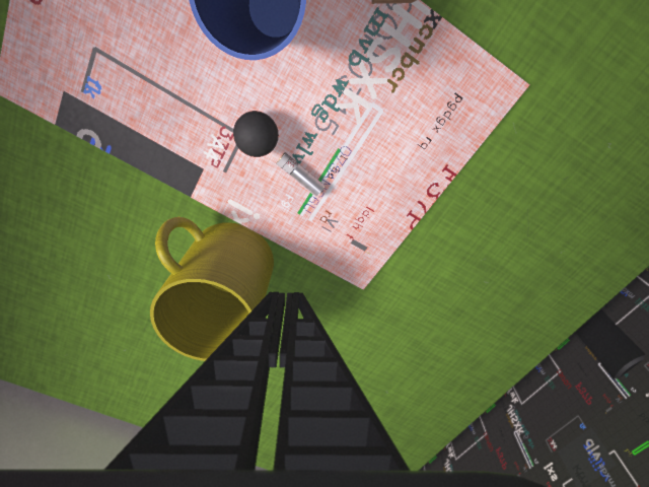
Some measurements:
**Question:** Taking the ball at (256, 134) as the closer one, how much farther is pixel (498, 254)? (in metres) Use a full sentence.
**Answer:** Seen from the camera, pixel (498, 254) lies further off than the ball at (256, 134) by about 0.094 metres.

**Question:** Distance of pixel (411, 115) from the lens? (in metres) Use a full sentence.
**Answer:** In camera coordinates, pixel (411, 115) has a depth of 0.344 metres.

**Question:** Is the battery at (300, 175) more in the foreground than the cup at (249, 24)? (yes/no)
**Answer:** No.

